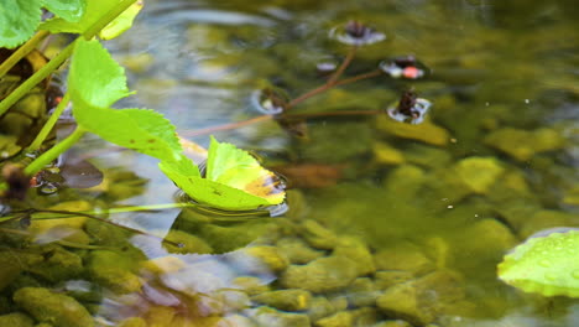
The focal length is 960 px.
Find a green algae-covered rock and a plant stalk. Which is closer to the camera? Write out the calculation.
Green algae-covered rock: at (321, 274), depth ≈ 56.2 cm
Plant stalk: at (53, 152), depth ≈ 49.5 cm
Comparison: 49.5 < 56.2
Closer: plant stalk
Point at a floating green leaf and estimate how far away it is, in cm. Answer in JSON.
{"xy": [227, 180], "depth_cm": 58.6}
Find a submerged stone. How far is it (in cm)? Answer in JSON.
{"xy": [525, 141], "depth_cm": 66.4}
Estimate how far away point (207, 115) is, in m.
0.690
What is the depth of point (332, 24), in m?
0.838
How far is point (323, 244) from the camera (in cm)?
58.2
